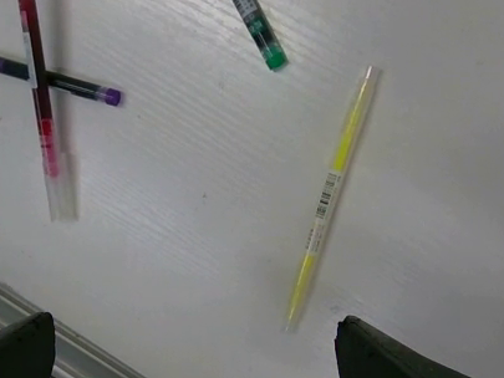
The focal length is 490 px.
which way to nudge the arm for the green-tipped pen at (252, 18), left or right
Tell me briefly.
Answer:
Should be right.
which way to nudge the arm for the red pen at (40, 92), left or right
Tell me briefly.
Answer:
Should be left.
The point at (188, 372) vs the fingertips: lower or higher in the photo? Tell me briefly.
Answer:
In the photo, the point at (188, 372) appears lower than the fingertips.
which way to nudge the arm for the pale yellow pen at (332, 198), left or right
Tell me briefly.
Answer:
Should be right.
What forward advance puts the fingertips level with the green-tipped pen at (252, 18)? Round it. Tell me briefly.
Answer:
0.17 m in the pointing direction.
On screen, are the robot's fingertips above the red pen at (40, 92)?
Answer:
No.
